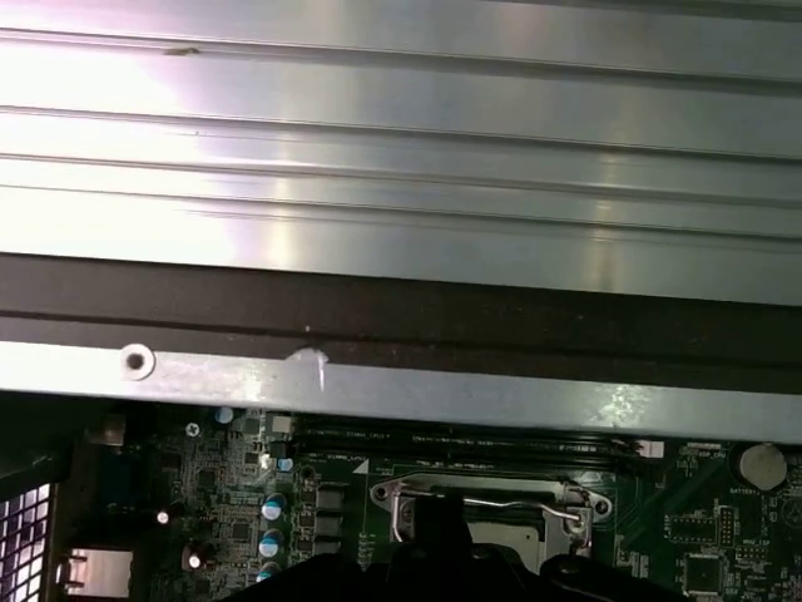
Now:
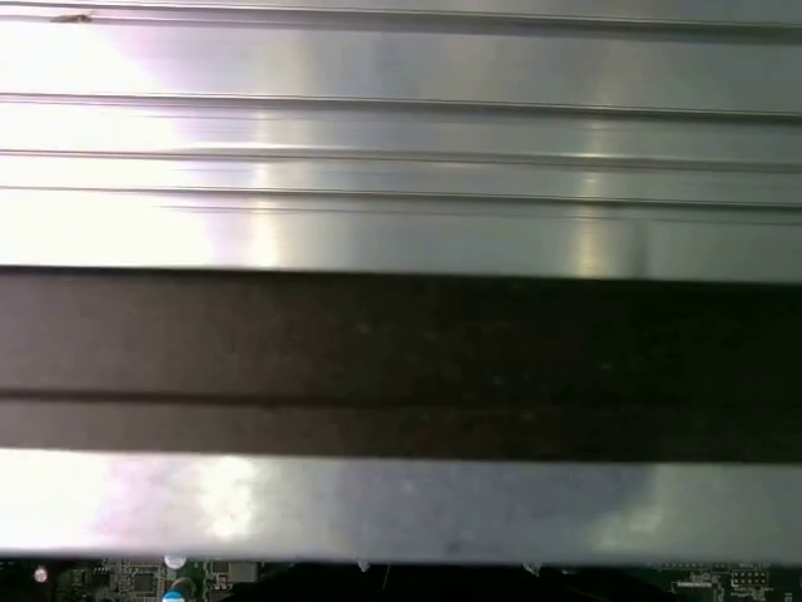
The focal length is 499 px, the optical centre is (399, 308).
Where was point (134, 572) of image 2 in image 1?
[233, 522]
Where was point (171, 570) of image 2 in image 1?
[263, 522]
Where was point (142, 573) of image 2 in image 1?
[239, 524]
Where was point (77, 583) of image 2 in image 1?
[185, 529]
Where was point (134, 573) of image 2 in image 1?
[233, 523]
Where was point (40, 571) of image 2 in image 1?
[157, 516]
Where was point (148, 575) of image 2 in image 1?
[244, 525]
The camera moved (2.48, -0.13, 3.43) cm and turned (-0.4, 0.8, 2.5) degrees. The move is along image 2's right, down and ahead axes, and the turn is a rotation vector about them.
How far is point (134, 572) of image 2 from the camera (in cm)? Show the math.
In image 1: (233, 522)
Lens distortion: small
With the camera's turn undone = (233, 522) rotated by (0.4, -0.8, -2.5) degrees = (235, 526)
Parallax in x = 235 - 134 = 101 px
Pixels from centre = 235 - 399 = -164 px
Depth = (focal length · move right - pixels from centre · move ahead) / parallax = (499 · 2.48 - (-164) · 3.43) / 101 = (1237.52 - (-562.52)) / 101 = 1800.04 / 101 = 17.8 cm
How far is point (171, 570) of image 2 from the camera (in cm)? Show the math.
In image 1: (263, 522)
Lens distortion: small
With the camera's turn undone = (263, 522) rotated by (0.4, -0.8, -2.5) degrees = (265, 525)
Parallax in x = 265 - 171 = 94 px
Pixels from centre = 265 - 399 = -134 px
Depth = (focal length · move right - pixels from centre · move ahead) / parallax = (499 · 2.48 - (-134) · 3.43) / 94 = (1237.52 - (-459.62)) / 94 = 1697.14 / 94 = 18.1 cm
